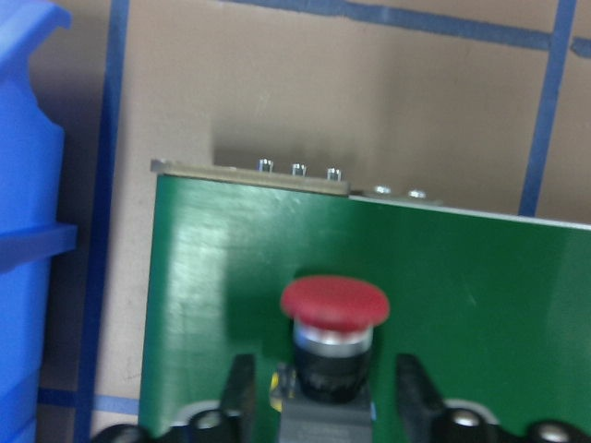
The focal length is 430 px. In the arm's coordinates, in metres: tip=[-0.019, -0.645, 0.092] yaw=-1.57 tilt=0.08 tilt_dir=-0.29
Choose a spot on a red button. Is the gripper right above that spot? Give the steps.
Red button: pixel (323, 302)
Spot straight below the gripper: (331, 376)
Gap right in the image: about -0.003 m
Gap up in the image: about 0.030 m
Image right, in the arm's axes = (cos(yaw), sin(yaw)) = (cos(-1.57), sin(-1.57)) = (0.001, -1.000)
Image up, in the arm's axes = (-sin(yaw), cos(yaw)) = (1.000, 0.001)
Move = gap right * image right + gap up * image up = -0.003 * (0.001, -1.000) + 0.030 * (1.000, 0.001) = (0.030, 0.003) m
New position = tip + move = (-0.019, -0.645) + (0.030, 0.003) = (0.011, -0.642) m
Distance to move = sqrt(0.030^2 + 0.003^2) = 0.030 m
Lined up (within 0.02 m)? 0.030 >= 0.02, so no
